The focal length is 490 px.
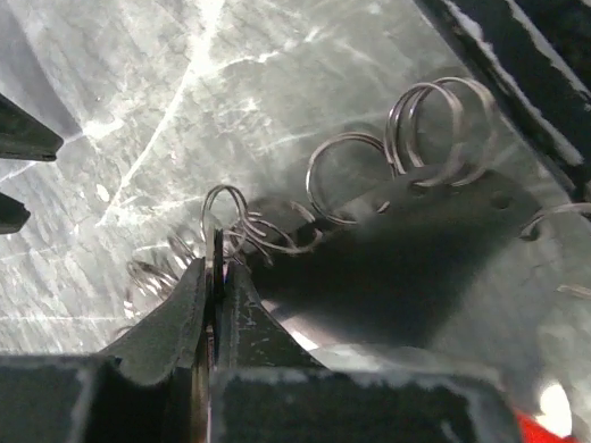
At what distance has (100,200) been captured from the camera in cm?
19.6

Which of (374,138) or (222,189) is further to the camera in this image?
(222,189)

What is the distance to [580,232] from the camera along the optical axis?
10.7 centimetres

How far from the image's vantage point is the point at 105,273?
8.08 inches

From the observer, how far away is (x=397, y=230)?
0.129 metres

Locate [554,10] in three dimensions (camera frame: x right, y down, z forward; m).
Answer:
(0.050, -0.041, 0.101)

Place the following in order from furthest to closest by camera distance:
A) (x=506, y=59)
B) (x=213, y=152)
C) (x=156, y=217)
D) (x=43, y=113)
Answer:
1. (x=43, y=113)
2. (x=156, y=217)
3. (x=213, y=152)
4. (x=506, y=59)

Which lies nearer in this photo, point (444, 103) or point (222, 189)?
point (444, 103)

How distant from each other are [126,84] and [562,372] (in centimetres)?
15.7

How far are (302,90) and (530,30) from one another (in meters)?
0.055

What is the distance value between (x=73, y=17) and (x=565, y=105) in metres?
0.171

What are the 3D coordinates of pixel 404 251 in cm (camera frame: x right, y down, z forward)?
(2.7, 0.8, 12.9)

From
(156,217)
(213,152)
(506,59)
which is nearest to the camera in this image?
(506,59)

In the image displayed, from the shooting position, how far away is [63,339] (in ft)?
0.778

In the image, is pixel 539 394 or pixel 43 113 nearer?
pixel 539 394

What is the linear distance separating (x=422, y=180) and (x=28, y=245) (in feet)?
0.672

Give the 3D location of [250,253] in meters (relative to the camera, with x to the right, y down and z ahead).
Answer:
(-0.015, 0.010, 0.155)

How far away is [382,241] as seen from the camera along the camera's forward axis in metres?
0.132

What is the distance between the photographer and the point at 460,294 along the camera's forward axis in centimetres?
12.3

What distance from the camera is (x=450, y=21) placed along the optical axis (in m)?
0.111

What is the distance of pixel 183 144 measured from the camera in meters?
0.163

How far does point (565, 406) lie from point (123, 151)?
0.157 m

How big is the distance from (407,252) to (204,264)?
0.054 m
